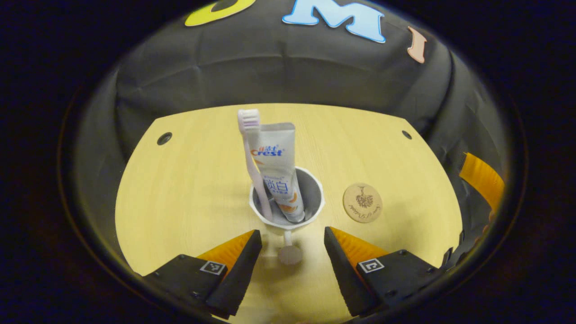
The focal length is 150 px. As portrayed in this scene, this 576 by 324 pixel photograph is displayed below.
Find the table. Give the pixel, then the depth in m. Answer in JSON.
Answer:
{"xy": [189, 189], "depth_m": 0.248}

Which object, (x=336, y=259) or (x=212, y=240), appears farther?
(x=212, y=240)

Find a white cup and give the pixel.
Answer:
(279, 223)

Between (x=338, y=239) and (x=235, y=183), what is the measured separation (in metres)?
0.224

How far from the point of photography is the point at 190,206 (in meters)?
0.227

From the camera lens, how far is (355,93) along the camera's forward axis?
0.477m

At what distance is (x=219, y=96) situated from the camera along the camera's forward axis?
44.5 cm

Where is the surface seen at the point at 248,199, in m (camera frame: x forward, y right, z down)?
(0.256, -0.077, 0.070)

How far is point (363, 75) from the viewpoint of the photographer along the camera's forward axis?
0.398m

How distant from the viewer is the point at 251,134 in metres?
0.106

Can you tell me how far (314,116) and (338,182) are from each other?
27.5 cm

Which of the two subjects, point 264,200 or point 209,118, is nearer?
point 264,200

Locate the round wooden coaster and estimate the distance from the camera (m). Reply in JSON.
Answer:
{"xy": [362, 202], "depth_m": 0.270}

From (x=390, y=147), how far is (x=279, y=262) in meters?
0.492

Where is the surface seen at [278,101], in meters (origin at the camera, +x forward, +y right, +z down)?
(0.505, -0.042, -0.283)

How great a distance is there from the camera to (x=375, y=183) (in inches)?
12.15

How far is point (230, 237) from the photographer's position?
0.676 feet

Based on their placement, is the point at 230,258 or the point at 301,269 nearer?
the point at 230,258

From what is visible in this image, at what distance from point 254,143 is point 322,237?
0.220 metres

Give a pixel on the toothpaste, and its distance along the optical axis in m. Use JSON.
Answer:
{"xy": [277, 166], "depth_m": 0.124}

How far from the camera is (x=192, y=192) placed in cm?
24.5

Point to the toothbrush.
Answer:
(249,158)
